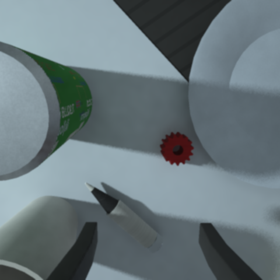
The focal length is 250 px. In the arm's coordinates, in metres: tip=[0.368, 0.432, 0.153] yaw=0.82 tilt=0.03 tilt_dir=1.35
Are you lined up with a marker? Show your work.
Marker: pixel (128, 220)
Where the gripper would land: (140, 178)
Error right in the image ≈ -0.011 m
Error up in the image ≈ -0.035 m
Image right, in the arm's axes = (cos(yaw), sin(yaw)) = (cos(0.82), sin(0.82)) = (0.682, 0.731)
Image up, in the arm's axes = (-sin(yaw), cos(yaw)) = (-0.731, 0.682)
Move = error right · image right + error up · image up = -0.011 · (0.682, 0.731) + (-0.035) · (-0.731, 0.682) = (0.018, -0.032) m
Target = tip + move = (0.368, 0.432) + (0.018, -0.032) = (0.386, 0.400) m
Length of the move = √(0.018² + (-0.032)²) = 0.037 m
Lined up (within 0.02 m)? 0.037 ≥ 0.02, so no
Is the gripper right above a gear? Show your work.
Gear: pixel (180, 152)
Where the gripper would land: (140, 178)
Error right in the image ≈ 0.036 m
Error up in the image ≈ 0.030 m
Image right, in the arm's axes = (cos(yaw), sin(yaw)) = (cos(0.82), sin(0.82)) = (0.682, 0.731)
Image up, in the arm's axes = (-sin(yaw), cos(yaw)) = (-0.731, 0.682)
Move = error right · image right + error up · image up = 0.036 · (0.682, 0.731) + 0.030 · (-0.731, 0.682) = (0.003, 0.047) m
Target = tip + move = (0.368, 0.432) + (0.003, 0.047) = (0.371, 0.479) m
Length of the move = √(0.003² + 0.047²) = 0.047 m
Lined up (within 0.02 m)? 0.047 ≥ 0.02, so no
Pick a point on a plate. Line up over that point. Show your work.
Plate: pixel (260, 91)
Where the gripper would land: (140, 178)
Error right in the image ≈ 0.110 m
Error up in the image ≈ 0.086 m
Image right, in the arm's axes = (cos(yaw), sin(yaw)) = (cos(0.82), sin(0.82)) = (0.682, 0.731)
Image up, in the arm's axes = (-sin(yaw), cos(yaw)) = (-0.731, 0.682)
Move = error right · image right + error up · image up = 0.110 · (0.682, 0.731) + 0.086 · (-0.731, 0.682) = (0.012, 0.139) m
Target = tip + move = (0.368, 0.432) + (0.012, 0.139) = (0.380, 0.571) m
Length of the move = √(0.012² + 0.139²) = 0.140 m
Already lined up (within 0.02 m)? 0.140 ≥ 0.02, so no
